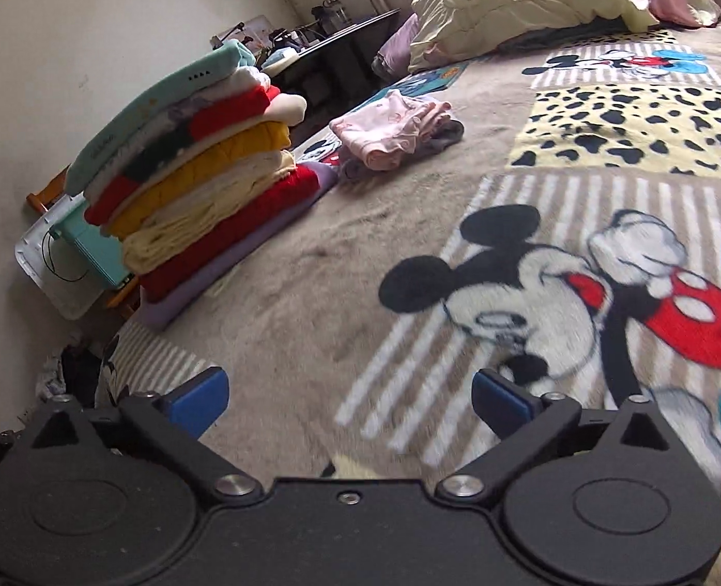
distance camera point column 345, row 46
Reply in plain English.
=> 1797mm, roughly.
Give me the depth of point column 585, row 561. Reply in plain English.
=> About 37mm from the camera.
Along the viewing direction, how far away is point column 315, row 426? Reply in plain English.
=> Point column 315, row 426 sits about 216mm away.
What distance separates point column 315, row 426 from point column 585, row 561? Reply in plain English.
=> Around 192mm.
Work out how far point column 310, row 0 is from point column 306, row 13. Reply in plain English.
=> It comes to 99mm.
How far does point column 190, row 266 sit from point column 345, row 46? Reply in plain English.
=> My estimate is 1884mm.
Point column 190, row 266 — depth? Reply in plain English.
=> Somewhere near 446mm.
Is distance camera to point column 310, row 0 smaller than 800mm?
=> no
